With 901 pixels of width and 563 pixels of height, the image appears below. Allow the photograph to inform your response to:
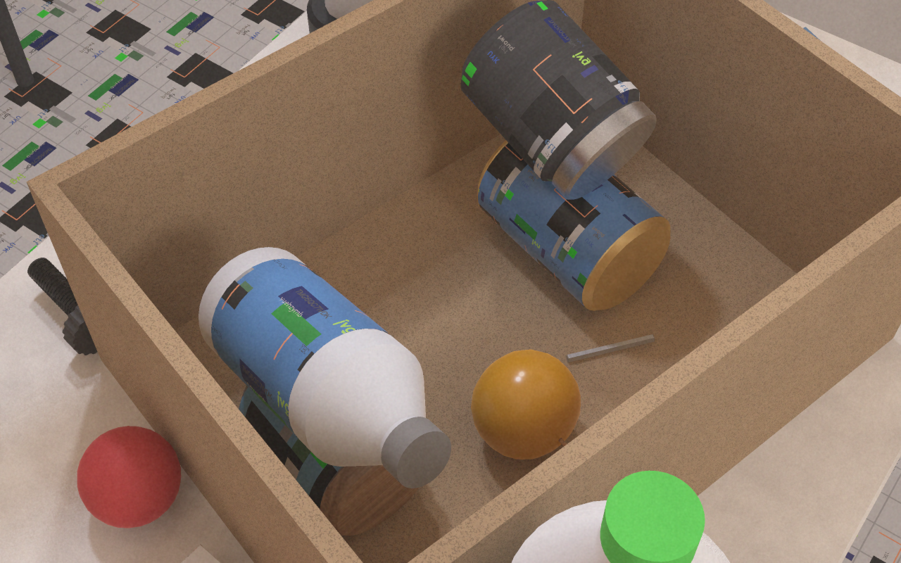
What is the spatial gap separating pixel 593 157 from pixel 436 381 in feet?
0.564

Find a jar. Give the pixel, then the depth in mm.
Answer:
(556, 98), 698 mm

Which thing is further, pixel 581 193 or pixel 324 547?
pixel 581 193

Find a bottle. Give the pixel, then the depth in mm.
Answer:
(322, 366), 574 mm

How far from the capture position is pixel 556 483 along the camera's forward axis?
53.6 cm

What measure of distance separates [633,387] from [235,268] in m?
0.263

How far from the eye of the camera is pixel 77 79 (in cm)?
202.1

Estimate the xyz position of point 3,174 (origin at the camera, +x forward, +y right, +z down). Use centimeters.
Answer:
(189.9, -68.6, -16.5)

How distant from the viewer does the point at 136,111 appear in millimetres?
1978

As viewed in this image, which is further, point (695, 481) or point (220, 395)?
point (695, 481)

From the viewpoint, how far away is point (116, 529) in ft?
2.318

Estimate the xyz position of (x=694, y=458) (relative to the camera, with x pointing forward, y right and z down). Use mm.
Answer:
(659, 130, 94)

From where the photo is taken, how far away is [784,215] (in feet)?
2.592

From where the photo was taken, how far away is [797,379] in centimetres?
69.4

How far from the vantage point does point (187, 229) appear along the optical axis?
2.390ft

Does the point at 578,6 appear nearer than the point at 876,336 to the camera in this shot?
No

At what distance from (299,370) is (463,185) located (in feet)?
1.006

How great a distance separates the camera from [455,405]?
2.466 ft

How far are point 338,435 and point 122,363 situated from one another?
0.190 metres
